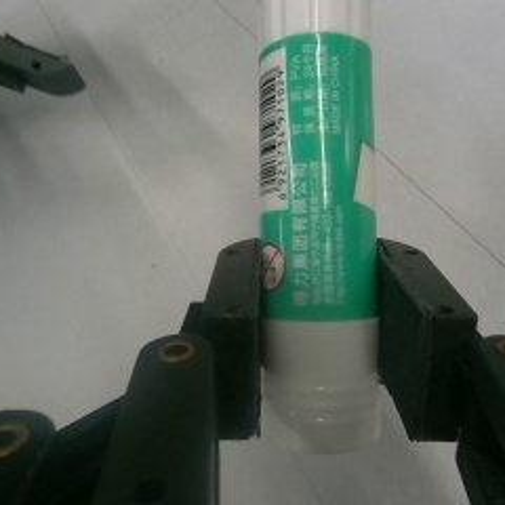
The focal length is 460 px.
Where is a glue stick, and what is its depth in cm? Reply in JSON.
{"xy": [316, 116], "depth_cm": 8.3}
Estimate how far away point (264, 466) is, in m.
0.150
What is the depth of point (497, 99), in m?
0.181
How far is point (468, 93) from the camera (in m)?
0.187
